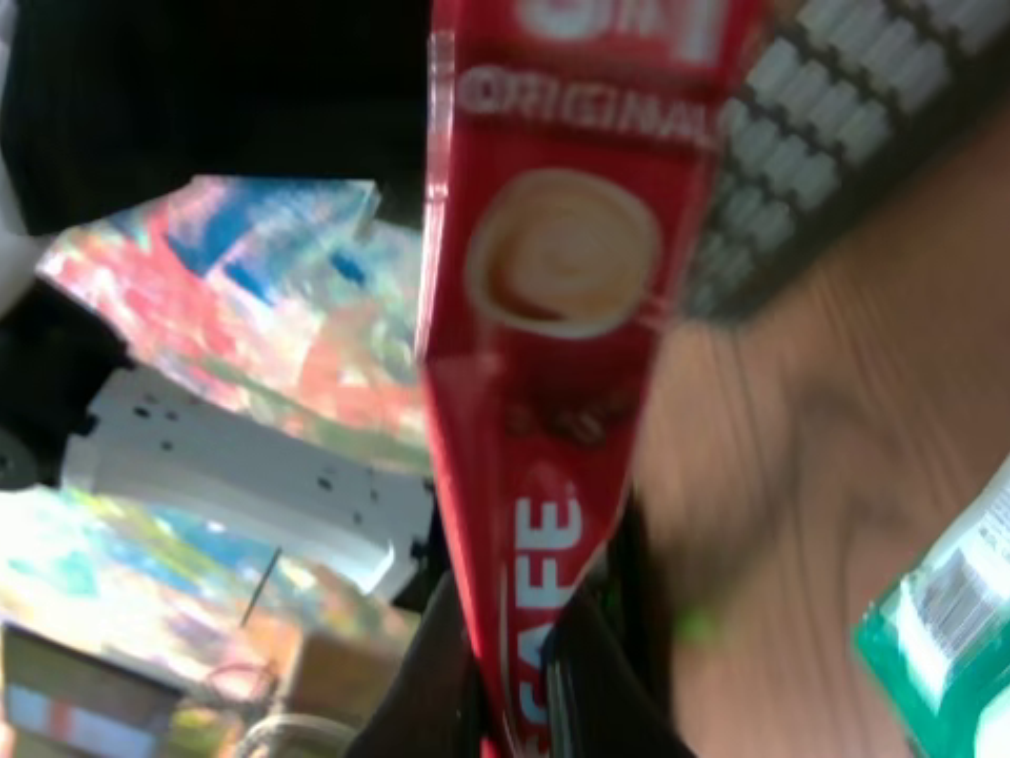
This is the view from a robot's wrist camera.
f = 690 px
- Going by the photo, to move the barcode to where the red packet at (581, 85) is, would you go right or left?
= left
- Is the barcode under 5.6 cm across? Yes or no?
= Yes.
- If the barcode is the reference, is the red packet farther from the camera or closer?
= closer
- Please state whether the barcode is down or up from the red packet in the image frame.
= down
